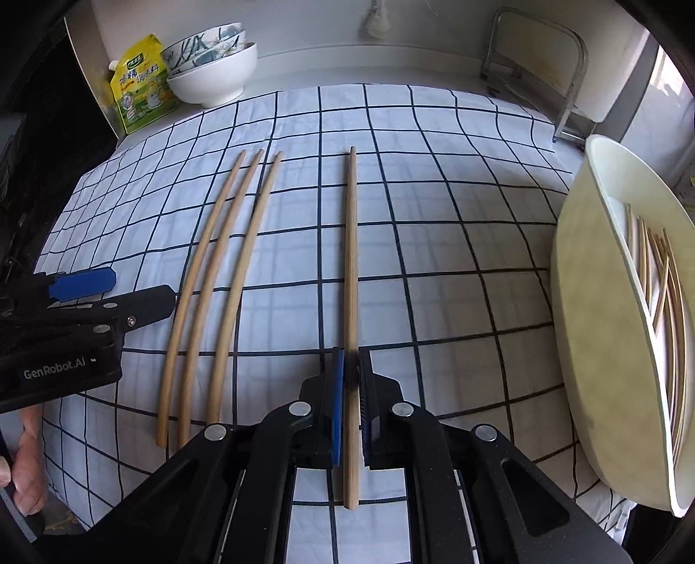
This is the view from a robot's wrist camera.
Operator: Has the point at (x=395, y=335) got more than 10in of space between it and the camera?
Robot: no
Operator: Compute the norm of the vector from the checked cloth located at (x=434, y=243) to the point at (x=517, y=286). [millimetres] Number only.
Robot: 60
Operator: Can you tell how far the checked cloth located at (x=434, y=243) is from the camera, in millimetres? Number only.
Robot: 156
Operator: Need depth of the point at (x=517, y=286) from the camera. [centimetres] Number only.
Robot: 14.2
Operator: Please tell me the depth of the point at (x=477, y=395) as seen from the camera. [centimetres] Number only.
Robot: 11.8
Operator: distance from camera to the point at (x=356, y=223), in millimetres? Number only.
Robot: 164
